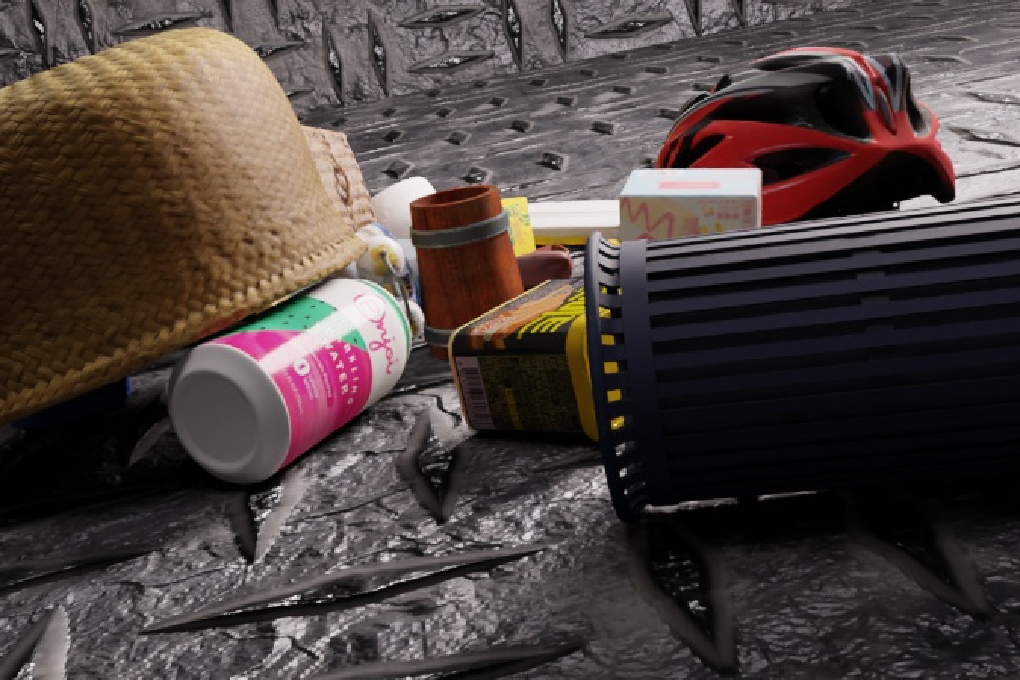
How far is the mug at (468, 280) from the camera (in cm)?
103.0
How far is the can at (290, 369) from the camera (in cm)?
87.6
